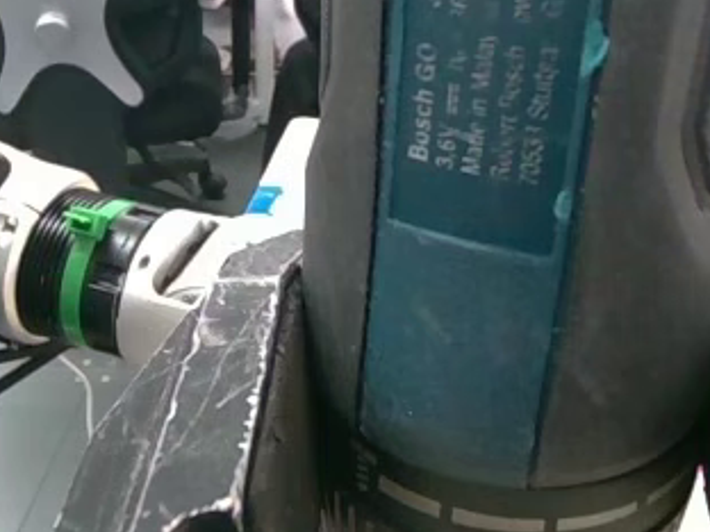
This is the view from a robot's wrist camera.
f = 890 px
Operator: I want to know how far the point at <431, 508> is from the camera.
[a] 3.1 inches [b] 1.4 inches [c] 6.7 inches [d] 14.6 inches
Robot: [a] 3.1 inches
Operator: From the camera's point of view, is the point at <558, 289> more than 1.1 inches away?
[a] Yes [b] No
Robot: [a] Yes
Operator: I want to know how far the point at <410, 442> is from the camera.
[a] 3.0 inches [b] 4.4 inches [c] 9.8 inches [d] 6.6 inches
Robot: [a] 3.0 inches
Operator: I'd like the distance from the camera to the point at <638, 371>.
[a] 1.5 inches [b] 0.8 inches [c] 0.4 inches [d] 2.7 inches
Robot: [d] 2.7 inches
